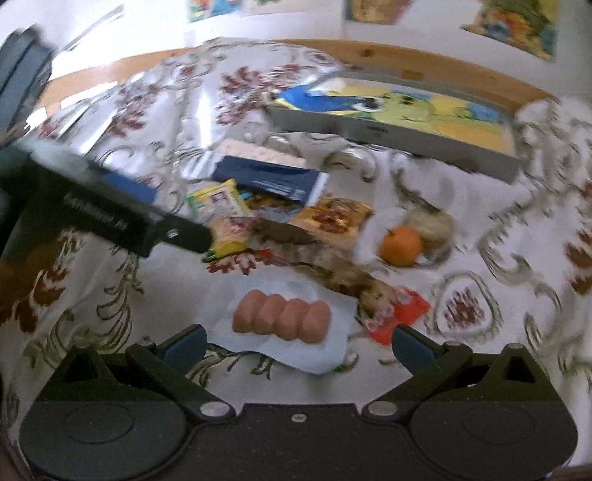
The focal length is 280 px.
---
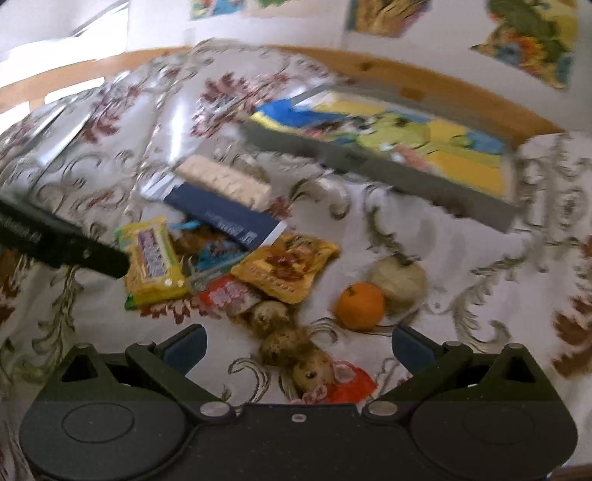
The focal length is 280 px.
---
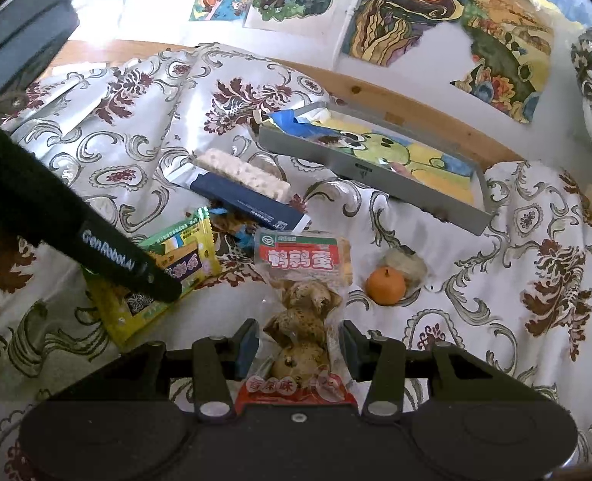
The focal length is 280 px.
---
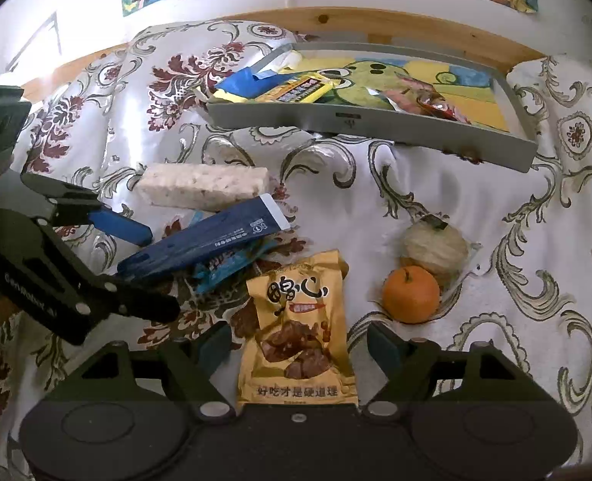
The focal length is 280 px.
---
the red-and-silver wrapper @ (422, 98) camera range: 24.4 cm
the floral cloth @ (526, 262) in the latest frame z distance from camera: 17.3 cm
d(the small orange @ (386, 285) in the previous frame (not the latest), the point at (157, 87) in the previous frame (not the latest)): 48.1 cm
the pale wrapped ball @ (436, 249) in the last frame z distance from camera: 17.7 cm
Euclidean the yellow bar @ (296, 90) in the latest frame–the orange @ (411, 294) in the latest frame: 26.0 cm
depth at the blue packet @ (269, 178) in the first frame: 31.7 cm
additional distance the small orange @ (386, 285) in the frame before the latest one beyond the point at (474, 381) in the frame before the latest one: 18.8 cm
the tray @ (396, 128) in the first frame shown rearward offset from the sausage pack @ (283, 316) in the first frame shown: 12.9 cm
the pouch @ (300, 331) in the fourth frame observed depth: 15.0 cm
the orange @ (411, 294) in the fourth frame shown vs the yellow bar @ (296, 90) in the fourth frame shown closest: the orange
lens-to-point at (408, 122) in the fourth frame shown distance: 22.1 cm
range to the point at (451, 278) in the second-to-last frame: 30.3 cm
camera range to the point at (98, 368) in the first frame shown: 6.0 cm
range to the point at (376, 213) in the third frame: 33.8 cm
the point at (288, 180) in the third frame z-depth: 35.9 cm
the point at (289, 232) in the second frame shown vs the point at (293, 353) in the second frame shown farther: the point at (289, 232) in the second frame shown
